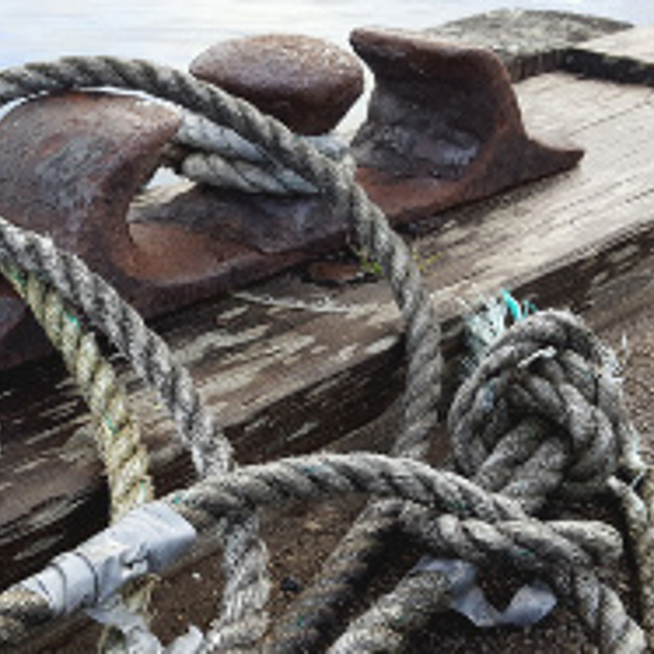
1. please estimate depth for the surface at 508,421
1.29 m
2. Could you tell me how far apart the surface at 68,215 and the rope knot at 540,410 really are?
0.42 m
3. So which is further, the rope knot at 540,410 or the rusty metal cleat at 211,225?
the rusty metal cleat
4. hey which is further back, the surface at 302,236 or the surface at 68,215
the surface at 302,236
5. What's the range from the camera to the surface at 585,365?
1.27 m
